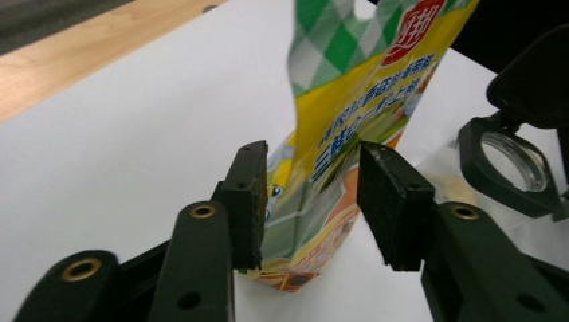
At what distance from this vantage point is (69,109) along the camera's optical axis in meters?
0.229

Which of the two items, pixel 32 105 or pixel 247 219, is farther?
pixel 32 105

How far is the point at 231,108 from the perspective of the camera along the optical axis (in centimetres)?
28.1

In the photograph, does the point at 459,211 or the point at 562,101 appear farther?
the point at 562,101

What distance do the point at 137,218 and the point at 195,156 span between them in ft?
0.213

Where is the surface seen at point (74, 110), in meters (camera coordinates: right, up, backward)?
(-0.167, 0.040, -0.229)

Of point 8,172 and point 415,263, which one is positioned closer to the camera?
point 415,263

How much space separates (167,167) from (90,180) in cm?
5.1

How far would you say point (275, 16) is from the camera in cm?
39.4

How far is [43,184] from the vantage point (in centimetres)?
19.2

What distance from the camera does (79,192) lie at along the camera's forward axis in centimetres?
19.7

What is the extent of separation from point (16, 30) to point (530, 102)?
5.252ft

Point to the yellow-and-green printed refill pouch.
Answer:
(349, 134)

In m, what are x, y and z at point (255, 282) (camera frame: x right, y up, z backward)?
(-0.020, -0.083, -0.199)

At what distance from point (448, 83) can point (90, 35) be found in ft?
1.525

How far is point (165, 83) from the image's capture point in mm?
273

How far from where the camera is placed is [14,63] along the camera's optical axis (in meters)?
0.258

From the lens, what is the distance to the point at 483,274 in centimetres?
5.3
